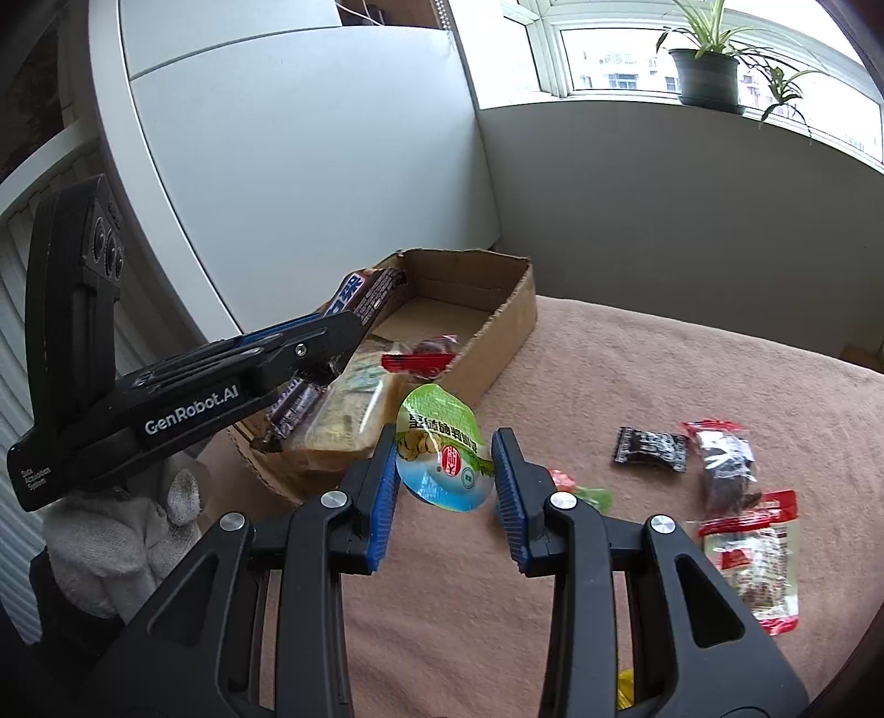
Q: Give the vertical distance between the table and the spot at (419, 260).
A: It's 46 mm up.
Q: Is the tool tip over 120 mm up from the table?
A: No
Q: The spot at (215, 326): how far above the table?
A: Its height is 80 mm.
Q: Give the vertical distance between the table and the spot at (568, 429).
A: Its height is 0 mm.
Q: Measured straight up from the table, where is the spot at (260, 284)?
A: It's 81 mm up.
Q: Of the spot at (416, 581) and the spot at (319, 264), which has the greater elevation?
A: The spot at (319, 264) is higher.
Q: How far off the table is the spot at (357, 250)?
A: It's 40 mm up.
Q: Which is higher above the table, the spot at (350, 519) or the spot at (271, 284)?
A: It's the spot at (350, 519).
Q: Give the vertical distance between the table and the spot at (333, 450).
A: Its height is 38 mm.
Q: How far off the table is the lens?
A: It's 197 mm up.
